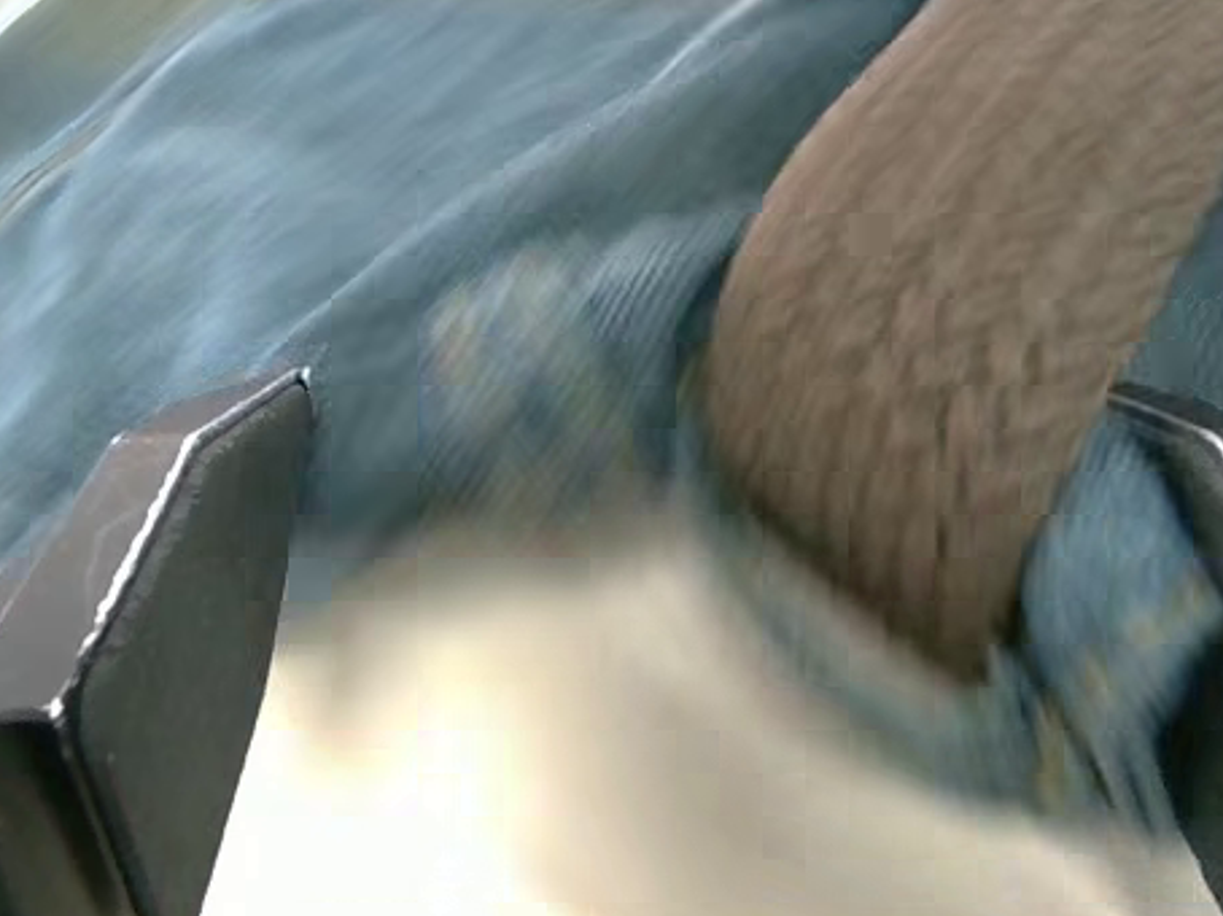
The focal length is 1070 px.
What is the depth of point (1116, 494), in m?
0.075
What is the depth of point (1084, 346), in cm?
8.0
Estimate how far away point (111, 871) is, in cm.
6.5
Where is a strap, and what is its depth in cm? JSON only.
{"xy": [952, 268], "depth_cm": 8.4}
